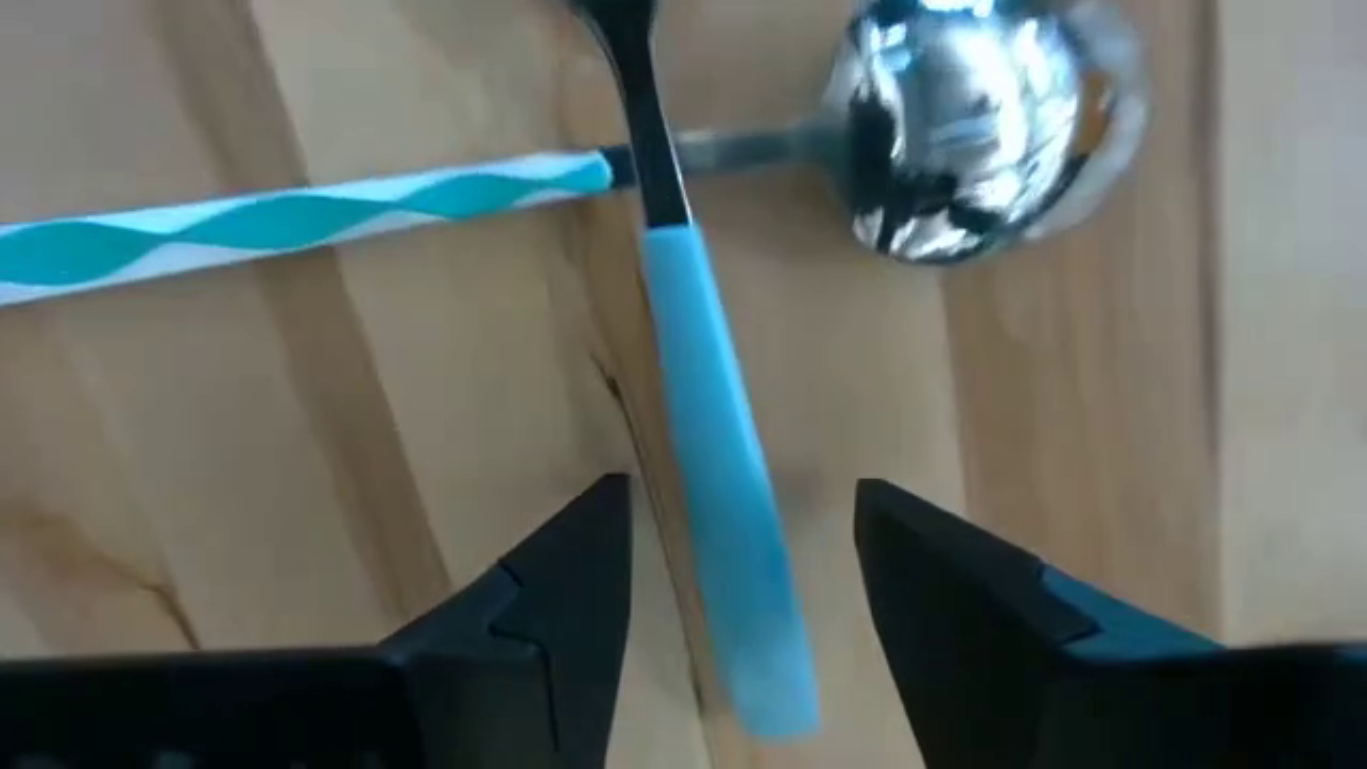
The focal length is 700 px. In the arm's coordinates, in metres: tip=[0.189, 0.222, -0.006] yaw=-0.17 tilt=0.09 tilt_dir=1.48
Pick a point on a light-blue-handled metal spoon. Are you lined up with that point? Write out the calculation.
Light-blue-handled metal spoon: pixel (716, 481)
Spot straight below the gripper: (763, 502)
Gap right in the picture: about -0.008 m
Gap up in the picture: about 0.006 m
Picture right, in the arm's axes = (cos(yaw), sin(yaw)) = (cos(-0.17), sin(-0.17)) = (0.986, -0.169)
Picture up, in the arm's axes = (-sin(yaw), cos(yaw)) = (0.169, 0.986)
Move = gap right * picture right + gap up * picture up = -0.008 * (0.986, -0.169) + 0.006 * (0.169, 0.986) = (-0.007, 0.007) m
New position = tip + move = (0.189, 0.222) + (-0.007, 0.007) = (0.182, 0.229) m
Length of the move = sqrt((-0.007)^2 + 0.007^2) = 0.010 m
Lined up (within 0.02 m)? 0.010 < 0.02, so yes
